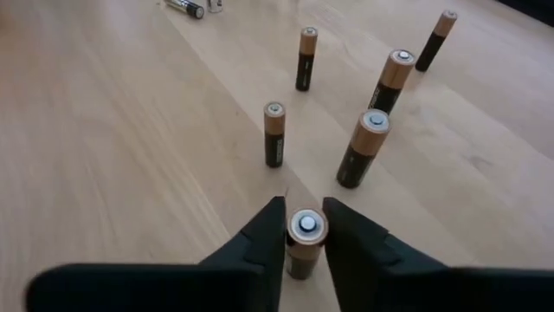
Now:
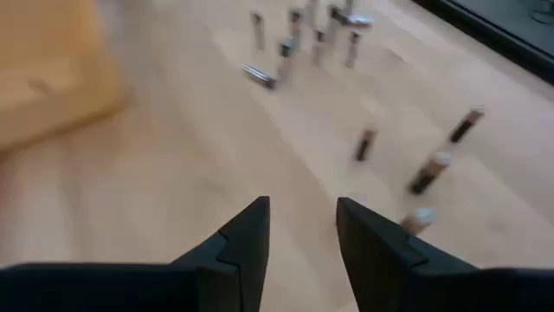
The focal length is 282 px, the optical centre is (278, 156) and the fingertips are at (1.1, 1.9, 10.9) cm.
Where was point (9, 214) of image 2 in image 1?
out of view
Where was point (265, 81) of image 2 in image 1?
[186, 7]
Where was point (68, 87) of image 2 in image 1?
out of view
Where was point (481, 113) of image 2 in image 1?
[452, 21]
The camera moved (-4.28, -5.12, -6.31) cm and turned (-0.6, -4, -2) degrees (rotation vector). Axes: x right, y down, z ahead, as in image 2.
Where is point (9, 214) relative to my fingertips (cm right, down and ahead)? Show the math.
Same point in image 1: out of view, so can't triangulate
Depth by eye ≈ 22.9 cm
Right of the camera ≈ -22.2 cm
Down from the camera ≈ 4.8 cm
From the fingertips = (right, down, depth) − fingertips = (-22.2, 4.8, 22.9) − (1.1, 1.9, 10.9) = (-23.3, 2.9, 12.0) cm
Is that point where the fingertips would close? no
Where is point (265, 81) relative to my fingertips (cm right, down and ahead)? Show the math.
Same point in image 1: (186, 7)
Lens distortion: small
Without the rotation = (186, 7) rotated by (0.6, 4, 2) degrees = (212, 3)
Shift in y = 3 − 81 = -78 px
Pixels from centre = 3 − 156 = -153 px
Depth = (focal length × move down − pixels from centre × move ahead) ÷ shift = (282 × (-5.12) − (-153) × (-6.31)) ÷ (-78) = (-1443.84 − 965.43) ÷ (-78) = -2409.27 ÷ (-78) = 30.9 cm
Right of the camera = (x − centre x) × depth ÷ focal length = (265 − 278) × 30.9 ÷ 282 = -1.4 cm
Down from the camera = (y − centre y) × depth ÷ focal length = (81 − 156) × 30.9 ÷ 282 = -8.2 cm
From the fingertips = (right, down, depth) − fingertips = (-1.4, -8.2, 30.9) − (1.1, 1.9, 10.9) = (-2.5, -10.1, 20.0) cm
Is that point where the fingertips would close? no
